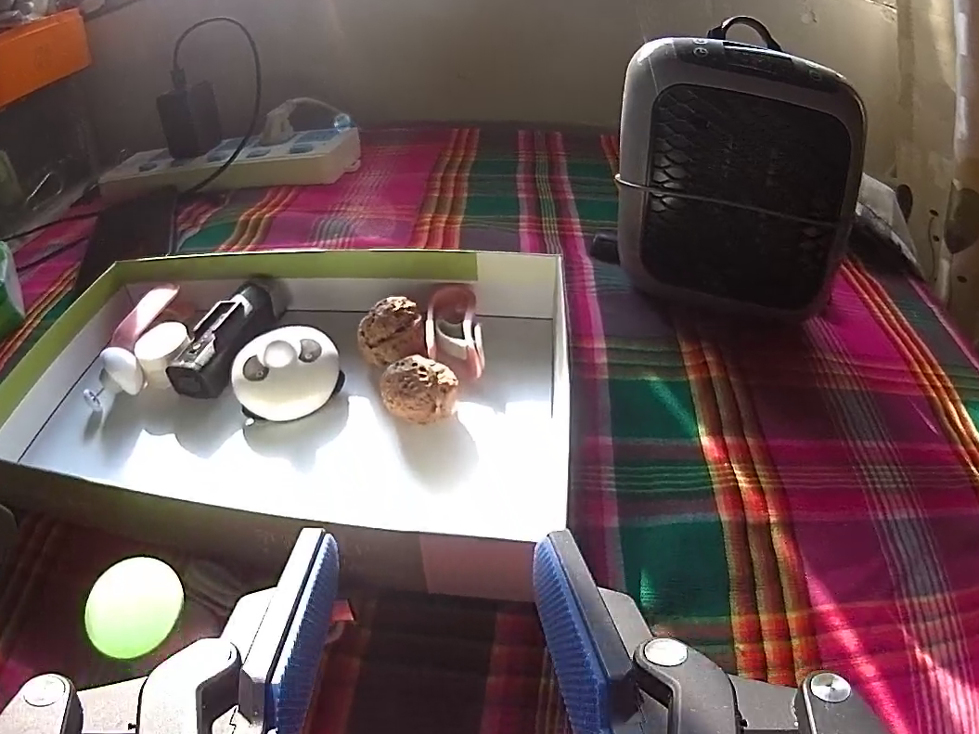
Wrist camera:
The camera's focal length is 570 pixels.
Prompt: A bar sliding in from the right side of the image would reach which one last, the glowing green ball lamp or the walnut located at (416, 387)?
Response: the glowing green ball lamp

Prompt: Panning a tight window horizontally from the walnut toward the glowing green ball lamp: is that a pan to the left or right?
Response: left

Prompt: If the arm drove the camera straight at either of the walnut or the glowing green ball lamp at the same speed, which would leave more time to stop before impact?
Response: the walnut

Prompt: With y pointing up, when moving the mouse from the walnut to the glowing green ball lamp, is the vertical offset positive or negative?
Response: negative

